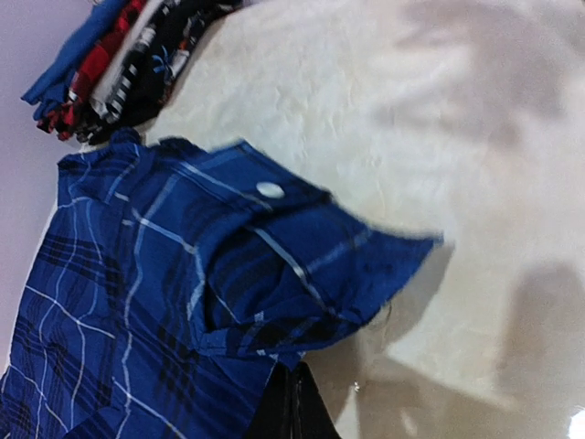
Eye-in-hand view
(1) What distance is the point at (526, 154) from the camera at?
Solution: 12.4 cm
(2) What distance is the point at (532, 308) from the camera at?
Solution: 9.9 cm
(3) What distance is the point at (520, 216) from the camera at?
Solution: 11.6 cm
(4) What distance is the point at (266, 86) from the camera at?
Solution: 24.9 cm
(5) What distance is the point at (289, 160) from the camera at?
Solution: 19.9 cm
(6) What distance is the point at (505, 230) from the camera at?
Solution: 11.8 cm
